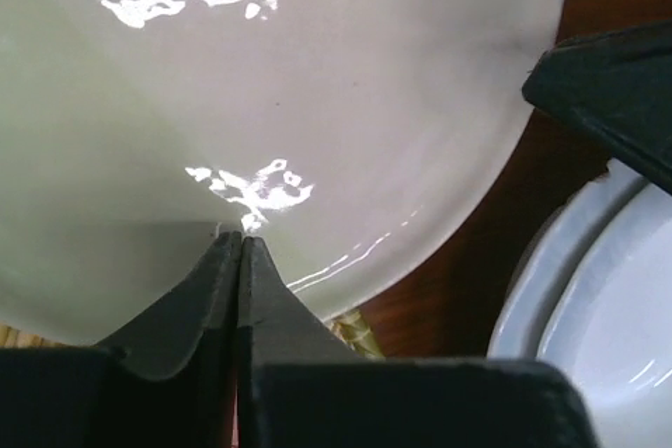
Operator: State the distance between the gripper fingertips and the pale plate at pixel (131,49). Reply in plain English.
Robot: Looks like 61 mm.
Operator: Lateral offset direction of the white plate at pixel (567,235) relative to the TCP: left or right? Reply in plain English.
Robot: Confirmed: right.
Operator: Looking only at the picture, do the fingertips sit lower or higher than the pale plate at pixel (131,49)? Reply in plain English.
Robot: The fingertips are lower in the picture.
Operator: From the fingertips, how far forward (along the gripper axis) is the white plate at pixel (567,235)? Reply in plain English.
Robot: 14 mm forward.
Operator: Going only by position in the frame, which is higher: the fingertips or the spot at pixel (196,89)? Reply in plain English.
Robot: In the frame, the spot at pixel (196,89) appears higher than the fingertips.
